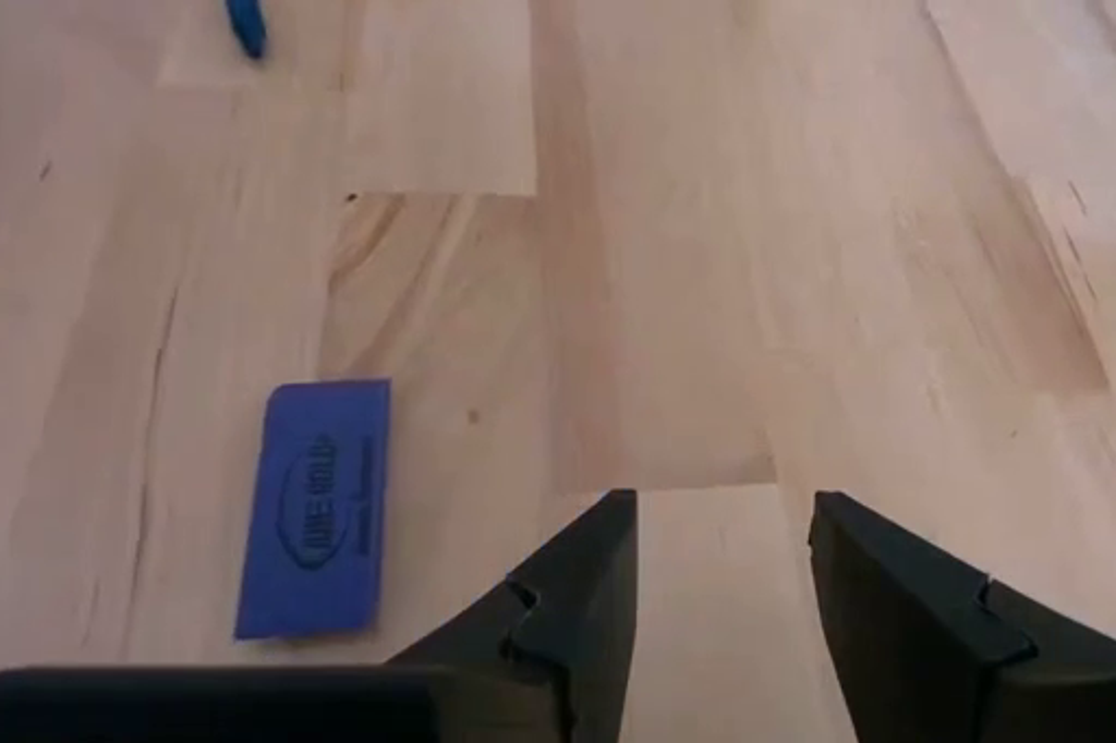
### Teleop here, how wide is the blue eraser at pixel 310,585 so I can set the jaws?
2.1 cm

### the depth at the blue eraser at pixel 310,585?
11.8 cm

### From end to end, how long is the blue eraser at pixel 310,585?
4.6 cm

